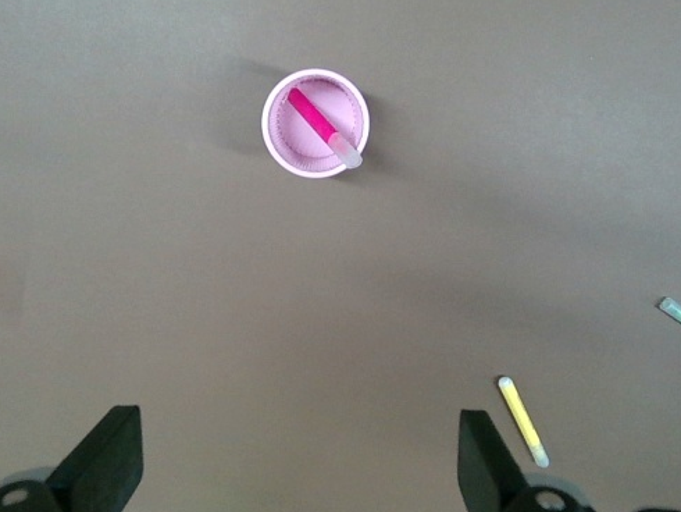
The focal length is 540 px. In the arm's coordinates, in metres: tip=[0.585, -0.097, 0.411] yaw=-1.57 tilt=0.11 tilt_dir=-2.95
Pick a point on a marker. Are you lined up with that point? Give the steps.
Marker: at (320, 127)
Where the gripper would land: (315, 219)
Offset right in the image ≈ 0.008 m
Offset up in the image ≈ 0.096 m
Image right, in the arm's axes = (cos(yaw), sin(yaw)) = (cos(-1.57), sin(-1.57)) = (0.001, -1.000)
Image up, in the arm's axes = (-sin(yaw), cos(yaw)) = (1.000, 0.001)
Move = offset right × image right + offset up × image up = 0.008 × (0.001, -1.000) + 0.096 × (1.000, 0.001) = (0.096, -0.008) m
New position = tip + move = (0.585, -0.097) + (0.096, -0.008) = (0.681, -0.105) m
Distance to move = √(0.096² + (-0.008)²) = 0.096 m
Lined up (within 0.02 m)? 0.096 ≥ 0.02, so no
